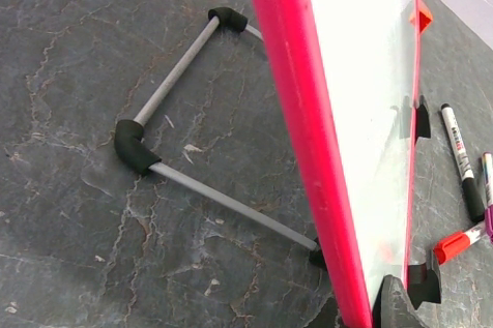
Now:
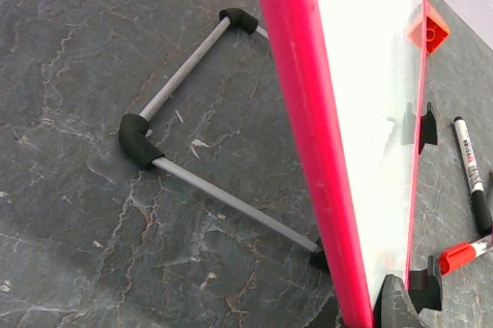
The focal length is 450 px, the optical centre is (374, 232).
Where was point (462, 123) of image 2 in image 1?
[449, 110]
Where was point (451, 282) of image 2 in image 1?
[447, 272]
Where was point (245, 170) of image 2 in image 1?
[240, 172]
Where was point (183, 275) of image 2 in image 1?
[187, 284]
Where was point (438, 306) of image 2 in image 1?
[437, 297]
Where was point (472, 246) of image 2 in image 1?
[466, 235]
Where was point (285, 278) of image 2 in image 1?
[286, 280]
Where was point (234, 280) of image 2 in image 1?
[237, 285]
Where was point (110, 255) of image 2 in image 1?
[112, 268]
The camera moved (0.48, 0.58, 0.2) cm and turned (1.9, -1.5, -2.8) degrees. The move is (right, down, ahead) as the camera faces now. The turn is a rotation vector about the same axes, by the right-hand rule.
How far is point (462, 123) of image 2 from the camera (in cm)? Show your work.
Match in image 1: (449, 110)
Lens distortion: small
Without the rotation = (449, 110) rotated by (-1.9, 1.5, 2.8) degrees = (466, 129)
Parallax in y = 129 − 123 = 6 px, too small to triangulate
Depth by eye ≈ 42.5 cm
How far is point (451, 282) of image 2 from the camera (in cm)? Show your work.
Match in image 1: (447, 272)
Lens distortion: small
Without the rotation = (447, 272) rotated by (-1.9, 1.5, 2.8) degrees = (457, 291)
Parallax in y = 291 − 282 = 9 px, too small to triangulate
Depth by eye ≈ 29.1 cm
